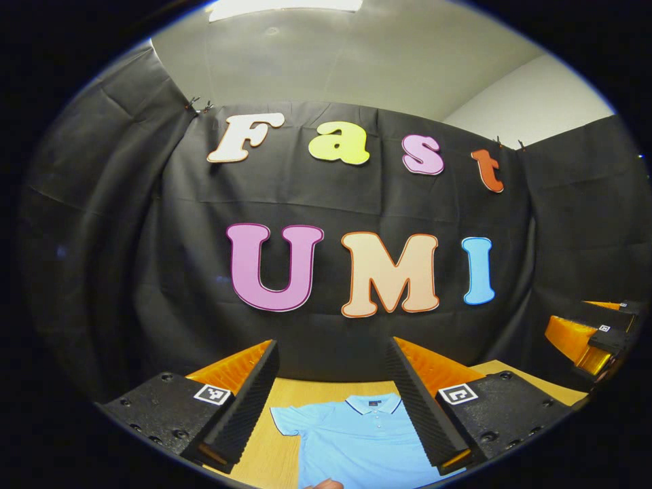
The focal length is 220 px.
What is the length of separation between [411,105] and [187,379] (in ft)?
9.447

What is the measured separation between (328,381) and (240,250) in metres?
0.572

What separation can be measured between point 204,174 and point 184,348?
725 millimetres

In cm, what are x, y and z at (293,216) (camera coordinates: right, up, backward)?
(-10.1, 9.8, -65.5)

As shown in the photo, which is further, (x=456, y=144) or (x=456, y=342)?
(x=456, y=144)

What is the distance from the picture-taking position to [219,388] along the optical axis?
6.4cm

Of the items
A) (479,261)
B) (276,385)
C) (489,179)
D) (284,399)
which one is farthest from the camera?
(489,179)

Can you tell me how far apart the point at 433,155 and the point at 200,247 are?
3.176ft

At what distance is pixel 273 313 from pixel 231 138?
76.8cm

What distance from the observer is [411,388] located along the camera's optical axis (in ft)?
0.253

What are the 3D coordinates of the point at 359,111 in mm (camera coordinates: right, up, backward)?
(140, 667, -781)

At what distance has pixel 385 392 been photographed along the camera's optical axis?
526mm

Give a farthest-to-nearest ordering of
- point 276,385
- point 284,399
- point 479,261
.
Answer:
point 479,261
point 276,385
point 284,399

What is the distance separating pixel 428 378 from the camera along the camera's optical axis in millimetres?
78

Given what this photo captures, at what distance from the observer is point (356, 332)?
0.610m

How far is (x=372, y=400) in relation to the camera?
0.475 metres

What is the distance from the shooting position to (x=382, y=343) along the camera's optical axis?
608 mm

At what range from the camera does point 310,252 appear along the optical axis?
0.628 metres

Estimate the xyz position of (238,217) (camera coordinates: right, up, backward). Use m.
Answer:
(-0.281, 0.098, -0.647)

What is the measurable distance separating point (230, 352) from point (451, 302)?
771 millimetres

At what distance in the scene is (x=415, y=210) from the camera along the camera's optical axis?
685 mm

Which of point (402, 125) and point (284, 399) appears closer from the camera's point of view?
point (284, 399)
